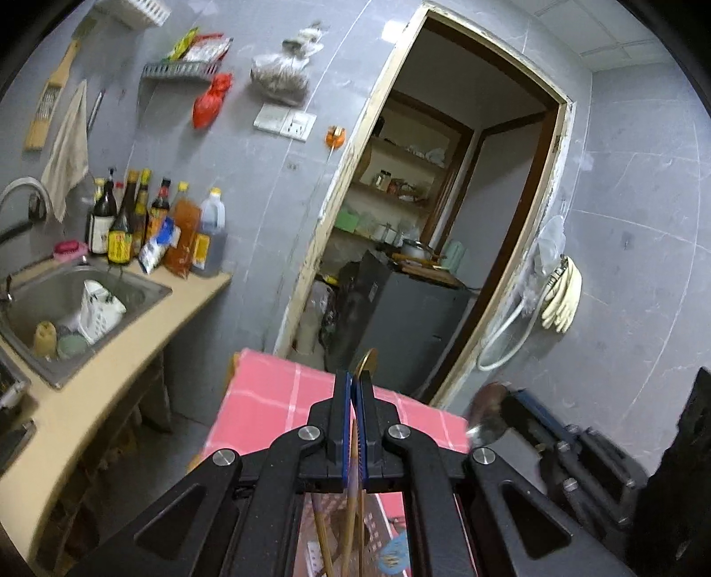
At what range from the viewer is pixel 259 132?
65.2 cm

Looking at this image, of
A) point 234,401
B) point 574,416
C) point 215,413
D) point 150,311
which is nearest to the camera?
point 234,401

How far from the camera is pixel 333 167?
0.726m

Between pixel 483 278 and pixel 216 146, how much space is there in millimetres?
1344

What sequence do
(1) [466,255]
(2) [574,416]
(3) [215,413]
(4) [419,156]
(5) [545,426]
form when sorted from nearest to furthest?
(5) [545,426]
(2) [574,416]
(3) [215,413]
(1) [466,255]
(4) [419,156]

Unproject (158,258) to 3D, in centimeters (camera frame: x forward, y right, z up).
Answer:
(61.8, -54.0, 14.4)

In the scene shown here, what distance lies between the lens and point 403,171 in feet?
6.455

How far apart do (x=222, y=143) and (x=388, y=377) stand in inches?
52.78

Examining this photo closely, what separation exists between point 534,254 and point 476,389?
61.0 centimetres

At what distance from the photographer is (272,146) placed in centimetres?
67.5

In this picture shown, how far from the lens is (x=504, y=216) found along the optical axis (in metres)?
1.261

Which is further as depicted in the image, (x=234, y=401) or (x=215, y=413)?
(x=215, y=413)

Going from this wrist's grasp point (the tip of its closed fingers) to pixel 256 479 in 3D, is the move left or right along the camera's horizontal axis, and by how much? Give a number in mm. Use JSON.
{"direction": "left", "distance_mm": 26}

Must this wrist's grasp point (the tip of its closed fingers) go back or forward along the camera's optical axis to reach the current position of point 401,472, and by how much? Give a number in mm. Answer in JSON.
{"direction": "back", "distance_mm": 64}

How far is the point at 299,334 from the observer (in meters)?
1.884

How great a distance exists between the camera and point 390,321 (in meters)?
1.331

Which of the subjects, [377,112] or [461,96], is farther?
[461,96]

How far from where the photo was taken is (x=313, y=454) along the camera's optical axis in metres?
0.073

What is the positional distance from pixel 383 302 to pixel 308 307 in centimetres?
67.8

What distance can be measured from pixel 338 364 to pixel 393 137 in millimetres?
1735

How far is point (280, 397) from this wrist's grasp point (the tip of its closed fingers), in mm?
316

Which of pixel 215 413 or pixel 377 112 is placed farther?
pixel 215 413

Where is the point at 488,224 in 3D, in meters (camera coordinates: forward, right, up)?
(1.398, 0.801, 0.494)

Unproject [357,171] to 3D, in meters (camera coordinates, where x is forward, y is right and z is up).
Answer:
(1.907, 0.052, 1.052)

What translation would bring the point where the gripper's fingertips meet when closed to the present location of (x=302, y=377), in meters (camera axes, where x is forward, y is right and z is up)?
(0.349, -0.088, -0.088)

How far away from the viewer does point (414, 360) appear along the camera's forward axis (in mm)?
1446

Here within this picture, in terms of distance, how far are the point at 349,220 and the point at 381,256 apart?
501 millimetres
